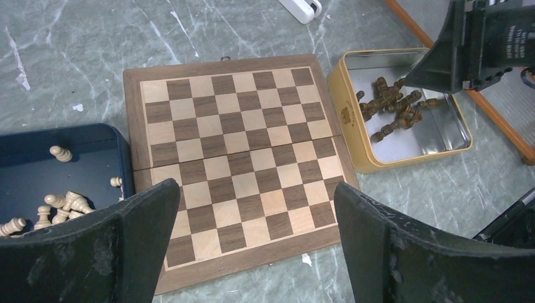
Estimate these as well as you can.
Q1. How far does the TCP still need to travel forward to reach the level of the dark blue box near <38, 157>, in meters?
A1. Estimated 0.12 m.

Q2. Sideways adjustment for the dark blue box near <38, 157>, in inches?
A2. 11 in to the left or so.

